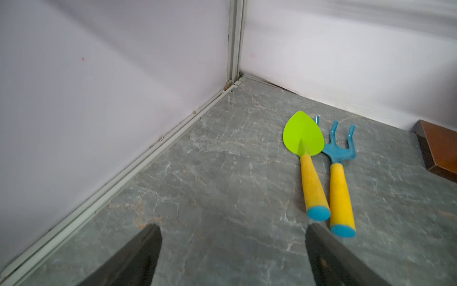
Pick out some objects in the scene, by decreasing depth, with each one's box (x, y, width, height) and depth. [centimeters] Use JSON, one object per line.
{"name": "green garden trowel", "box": [283, 111, 48, 110], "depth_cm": 30.1}
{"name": "blue garden fork", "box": [322, 121, 34, 116], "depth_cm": 18.6}

